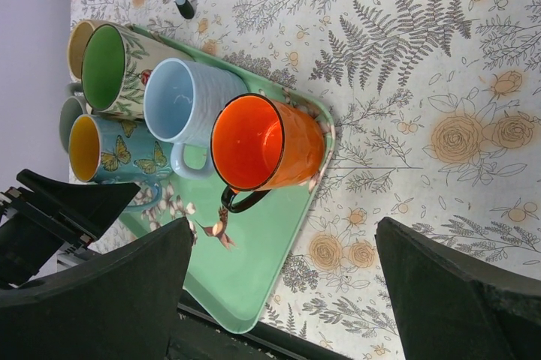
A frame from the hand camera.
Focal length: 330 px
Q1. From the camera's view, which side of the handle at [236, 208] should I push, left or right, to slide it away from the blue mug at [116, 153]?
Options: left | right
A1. left

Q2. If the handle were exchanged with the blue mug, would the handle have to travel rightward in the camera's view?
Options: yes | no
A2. no

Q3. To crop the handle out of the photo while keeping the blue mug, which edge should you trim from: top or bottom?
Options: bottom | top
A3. bottom

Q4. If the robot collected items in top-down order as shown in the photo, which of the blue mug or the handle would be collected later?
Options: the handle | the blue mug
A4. the handle

